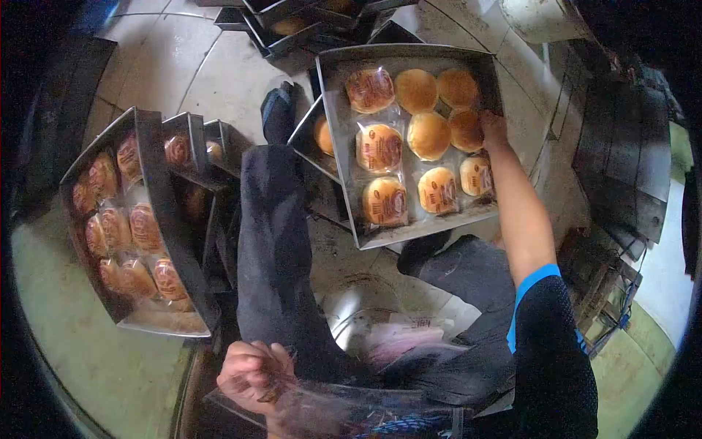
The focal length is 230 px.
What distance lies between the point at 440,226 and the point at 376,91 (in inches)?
13.21

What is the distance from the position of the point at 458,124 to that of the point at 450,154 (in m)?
0.078

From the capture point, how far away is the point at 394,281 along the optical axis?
0.771 meters

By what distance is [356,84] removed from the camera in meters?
0.378

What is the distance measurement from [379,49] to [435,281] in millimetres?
578

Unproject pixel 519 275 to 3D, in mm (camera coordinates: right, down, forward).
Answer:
(241, 76, 264)

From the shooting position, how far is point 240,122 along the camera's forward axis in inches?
20.40

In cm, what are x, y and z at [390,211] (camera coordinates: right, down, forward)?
(7.2, -2.7, 47.9)

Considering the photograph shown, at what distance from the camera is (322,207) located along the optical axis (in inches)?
25.13

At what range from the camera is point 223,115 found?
1.627 feet

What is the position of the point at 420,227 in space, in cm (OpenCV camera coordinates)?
(14.8, 0.8, 52.0)

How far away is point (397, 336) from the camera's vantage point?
354mm

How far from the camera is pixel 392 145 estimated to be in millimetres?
433

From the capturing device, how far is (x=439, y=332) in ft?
1.199

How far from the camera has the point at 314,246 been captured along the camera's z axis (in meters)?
0.678

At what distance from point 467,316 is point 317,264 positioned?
29.60 inches
